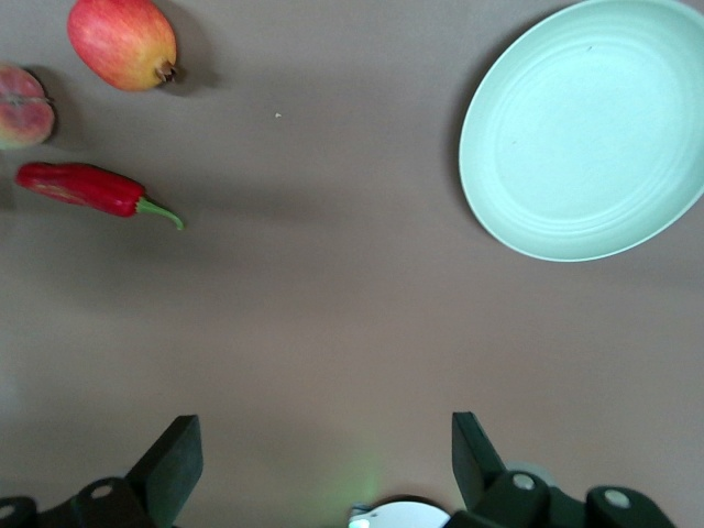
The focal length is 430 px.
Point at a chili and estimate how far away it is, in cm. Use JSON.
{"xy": [81, 187], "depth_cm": 42.4}
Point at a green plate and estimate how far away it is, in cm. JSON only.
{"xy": [587, 127], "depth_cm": 37.7}
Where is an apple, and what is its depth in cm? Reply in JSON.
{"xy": [122, 41], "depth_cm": 33.2}
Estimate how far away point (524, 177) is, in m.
0.402
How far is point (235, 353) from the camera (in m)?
0.543
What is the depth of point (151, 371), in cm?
57.3
